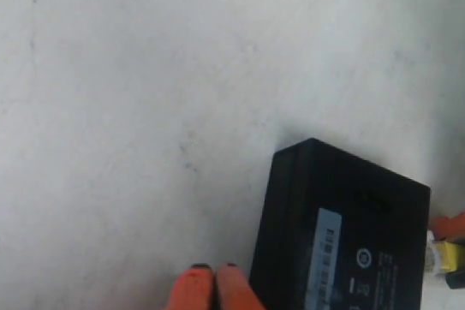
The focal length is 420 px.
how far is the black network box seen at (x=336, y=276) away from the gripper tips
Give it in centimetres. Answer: 3.7
